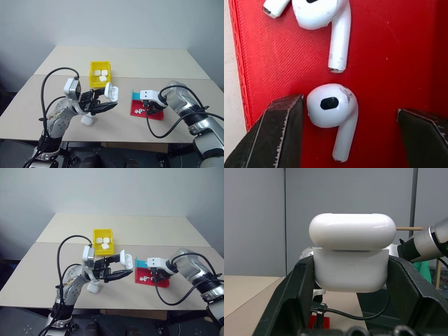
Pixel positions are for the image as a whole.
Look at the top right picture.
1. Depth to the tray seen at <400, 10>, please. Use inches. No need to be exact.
4
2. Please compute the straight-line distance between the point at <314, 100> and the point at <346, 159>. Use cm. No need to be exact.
3
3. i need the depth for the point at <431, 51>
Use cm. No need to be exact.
11
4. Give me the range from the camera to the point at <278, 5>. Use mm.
93
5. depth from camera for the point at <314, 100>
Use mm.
98
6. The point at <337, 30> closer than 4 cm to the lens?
No.
